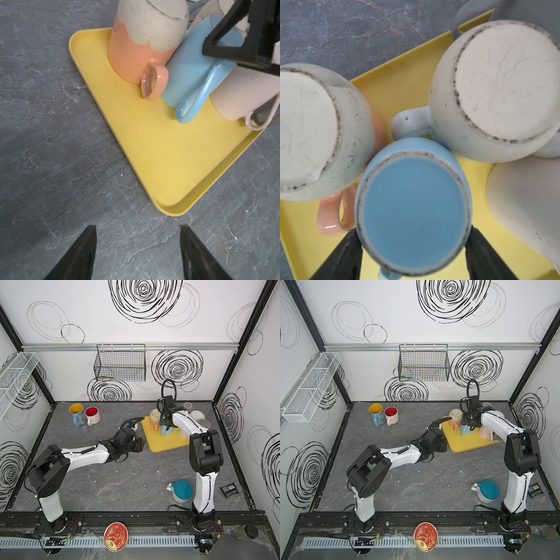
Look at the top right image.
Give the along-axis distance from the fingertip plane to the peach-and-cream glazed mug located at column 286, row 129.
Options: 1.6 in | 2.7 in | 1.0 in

1.0 in

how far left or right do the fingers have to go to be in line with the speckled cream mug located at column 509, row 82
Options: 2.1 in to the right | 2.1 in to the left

2.1 in to the right

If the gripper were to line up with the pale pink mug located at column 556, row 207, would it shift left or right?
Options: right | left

right

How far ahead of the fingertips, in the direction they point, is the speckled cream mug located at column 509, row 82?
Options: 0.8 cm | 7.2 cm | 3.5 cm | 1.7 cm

3.5 cm

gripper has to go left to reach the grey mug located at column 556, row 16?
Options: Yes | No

No

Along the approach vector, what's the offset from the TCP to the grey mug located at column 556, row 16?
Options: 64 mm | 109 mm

64 mm

